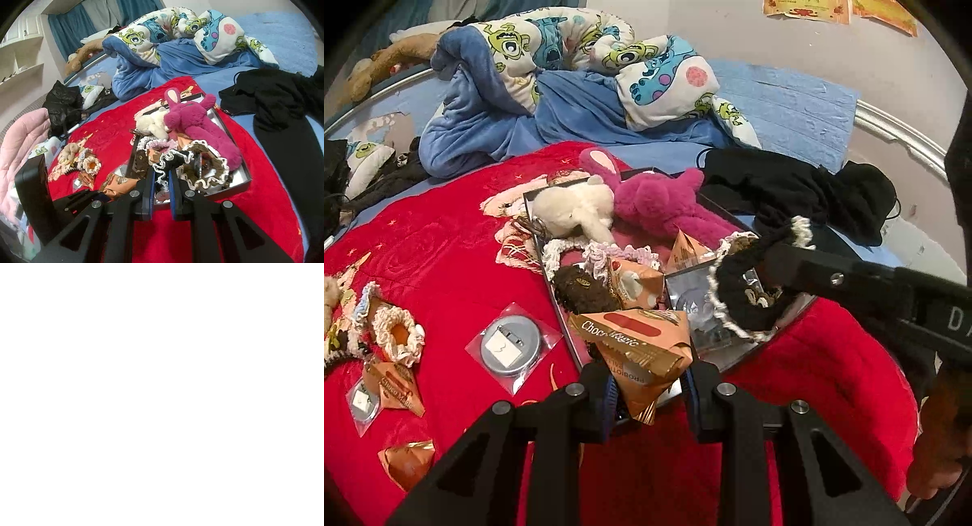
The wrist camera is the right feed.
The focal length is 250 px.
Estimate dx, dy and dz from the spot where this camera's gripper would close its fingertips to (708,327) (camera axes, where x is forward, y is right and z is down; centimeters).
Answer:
(4.5, 4.4, 0.2)

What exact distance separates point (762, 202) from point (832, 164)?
0.517 metres

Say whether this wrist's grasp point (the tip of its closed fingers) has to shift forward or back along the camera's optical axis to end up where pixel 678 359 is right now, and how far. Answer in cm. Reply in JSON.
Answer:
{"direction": "back", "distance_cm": 4.2}

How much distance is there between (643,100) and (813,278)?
2.627 ft

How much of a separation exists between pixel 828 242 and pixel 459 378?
1.635 ft

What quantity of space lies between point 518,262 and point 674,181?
0.189 meters

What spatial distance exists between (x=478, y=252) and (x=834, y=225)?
613 mm

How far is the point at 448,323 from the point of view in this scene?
176mm

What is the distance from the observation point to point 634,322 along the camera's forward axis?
0.099 meters

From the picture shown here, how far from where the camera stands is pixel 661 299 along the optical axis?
0.615 ft

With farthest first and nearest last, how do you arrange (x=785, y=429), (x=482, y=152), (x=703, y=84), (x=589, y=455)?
(x=703, y=84) → (x=482, y=152) → (x=589, y=455) → (x=785, y=429)

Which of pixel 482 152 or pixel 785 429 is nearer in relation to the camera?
pixel 785 429

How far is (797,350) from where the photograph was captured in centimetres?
18.5

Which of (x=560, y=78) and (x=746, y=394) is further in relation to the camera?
(x=560, y=78)

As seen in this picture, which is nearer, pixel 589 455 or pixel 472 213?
pixel 589 455

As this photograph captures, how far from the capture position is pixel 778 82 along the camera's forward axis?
0.587 m

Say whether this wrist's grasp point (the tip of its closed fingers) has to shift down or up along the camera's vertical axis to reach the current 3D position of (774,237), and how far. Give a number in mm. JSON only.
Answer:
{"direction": "up", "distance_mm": 58}

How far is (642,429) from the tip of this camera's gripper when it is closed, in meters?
0.064

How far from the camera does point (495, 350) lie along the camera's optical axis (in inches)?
6.35

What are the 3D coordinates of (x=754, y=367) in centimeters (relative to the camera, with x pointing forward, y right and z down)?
(17.4, 8.4, 7.1)

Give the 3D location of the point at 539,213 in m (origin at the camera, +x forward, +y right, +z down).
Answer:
(0.220, -0.107, -0.063)

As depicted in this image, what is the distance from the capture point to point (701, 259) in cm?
20.5

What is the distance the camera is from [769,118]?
688 mm

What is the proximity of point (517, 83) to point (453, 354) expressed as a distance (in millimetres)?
750

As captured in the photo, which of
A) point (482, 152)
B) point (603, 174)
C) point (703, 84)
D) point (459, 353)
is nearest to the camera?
point (459, 353)

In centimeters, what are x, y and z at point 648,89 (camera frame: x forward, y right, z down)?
(62.4, 0.1, -59.8)

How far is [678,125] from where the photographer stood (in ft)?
2.442
